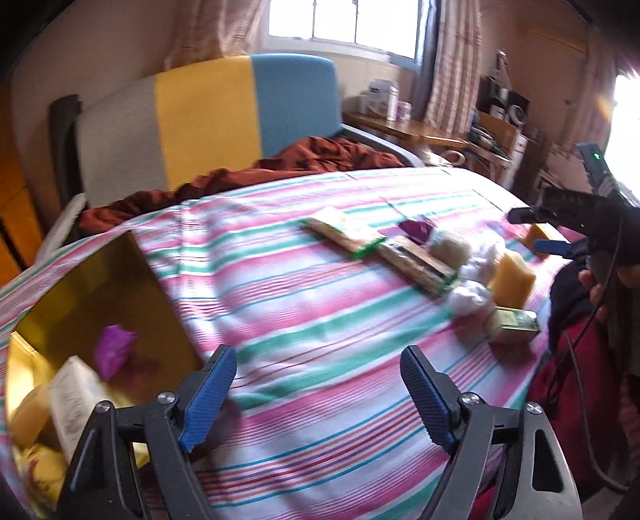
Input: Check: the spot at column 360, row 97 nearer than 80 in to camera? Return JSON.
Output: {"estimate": true}
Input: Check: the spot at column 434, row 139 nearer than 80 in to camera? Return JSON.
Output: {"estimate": true}
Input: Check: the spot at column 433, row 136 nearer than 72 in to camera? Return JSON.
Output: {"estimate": true}
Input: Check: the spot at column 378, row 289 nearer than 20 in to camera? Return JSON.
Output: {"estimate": true}
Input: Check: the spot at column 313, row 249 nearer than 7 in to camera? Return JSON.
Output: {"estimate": false}
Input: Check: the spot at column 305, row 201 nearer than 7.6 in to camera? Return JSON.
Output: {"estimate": false}
